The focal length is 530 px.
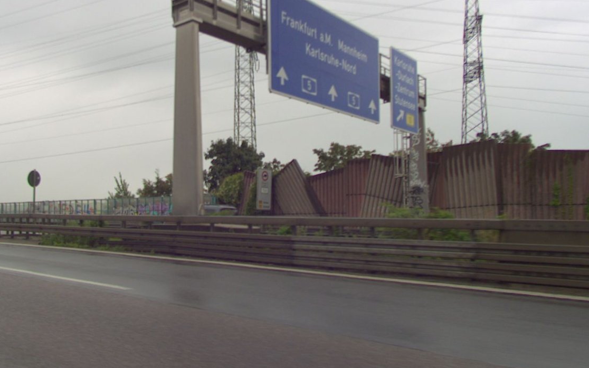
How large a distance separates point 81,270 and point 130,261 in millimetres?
2084

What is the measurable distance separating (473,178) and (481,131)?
23.6 ft

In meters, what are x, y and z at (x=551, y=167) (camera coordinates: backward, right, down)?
(-29.93, 13.10, -0.82)

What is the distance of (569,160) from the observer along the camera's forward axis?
29494mm

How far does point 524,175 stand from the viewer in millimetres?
30439

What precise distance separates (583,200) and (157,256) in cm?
2312

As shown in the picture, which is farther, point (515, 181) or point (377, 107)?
point (515, 181)

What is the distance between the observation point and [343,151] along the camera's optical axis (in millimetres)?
43393

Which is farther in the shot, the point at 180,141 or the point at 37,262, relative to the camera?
the point at 180,141

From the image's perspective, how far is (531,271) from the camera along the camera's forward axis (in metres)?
9.78

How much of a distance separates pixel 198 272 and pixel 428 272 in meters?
4.61

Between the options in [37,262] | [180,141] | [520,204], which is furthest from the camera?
[520,204]

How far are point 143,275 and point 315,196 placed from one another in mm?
27793

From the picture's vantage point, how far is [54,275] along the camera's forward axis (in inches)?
425

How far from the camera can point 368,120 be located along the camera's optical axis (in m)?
25.8

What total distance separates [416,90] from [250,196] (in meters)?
15.7

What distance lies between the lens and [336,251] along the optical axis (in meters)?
11.7

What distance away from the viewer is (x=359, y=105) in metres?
25.1

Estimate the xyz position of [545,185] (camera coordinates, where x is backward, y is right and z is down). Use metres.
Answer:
(-30.03, 12.89, 0.07)

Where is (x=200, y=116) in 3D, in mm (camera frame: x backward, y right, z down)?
(-16424, -2962, -2054)

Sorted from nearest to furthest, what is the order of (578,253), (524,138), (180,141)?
1. (578,253)
2. (180,141)
3. (524,138)

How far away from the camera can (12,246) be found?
18765 millimetres

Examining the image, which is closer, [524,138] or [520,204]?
[520,204]
